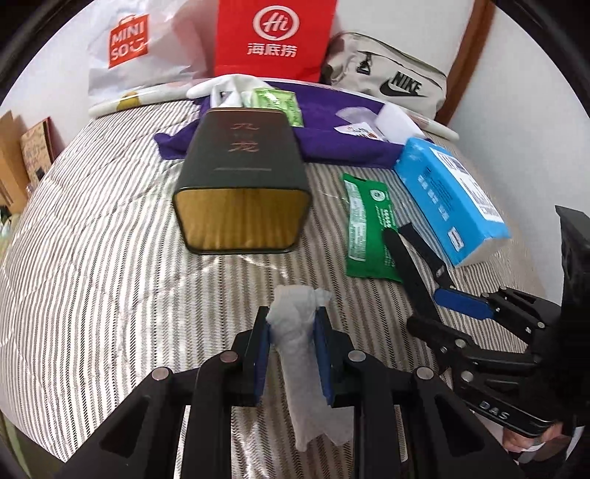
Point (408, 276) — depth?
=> 171 millimetres
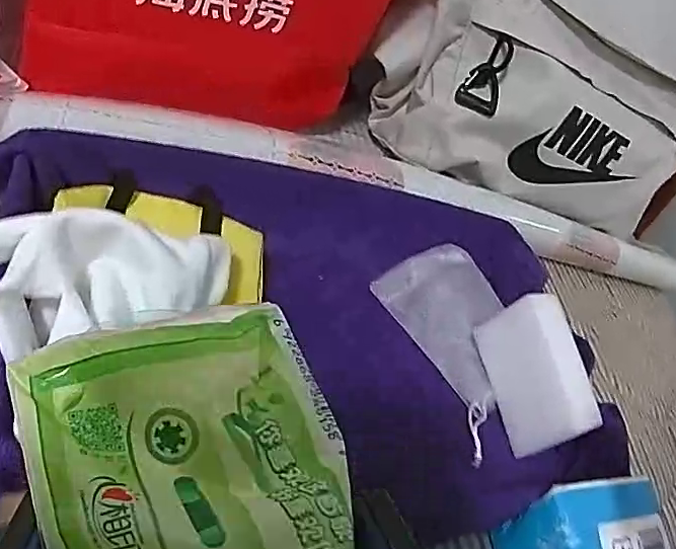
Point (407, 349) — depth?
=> 351 millimetres
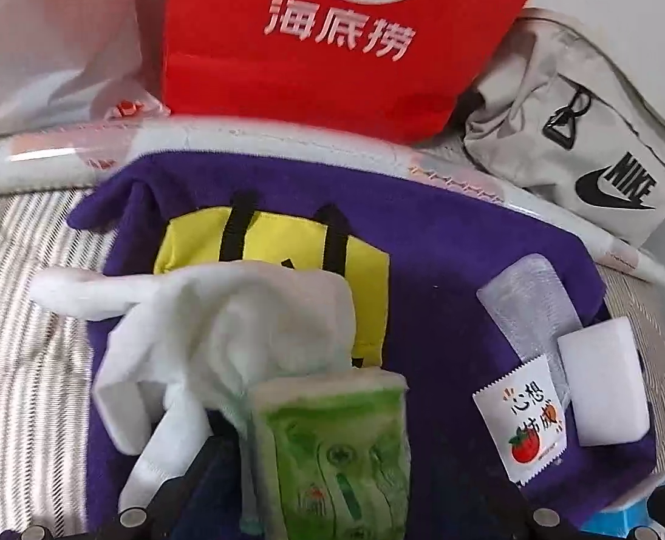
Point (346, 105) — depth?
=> 265 millimetres
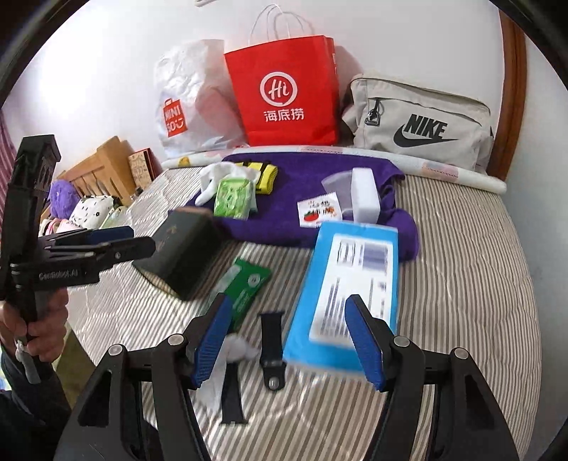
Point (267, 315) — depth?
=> 240 millimetres
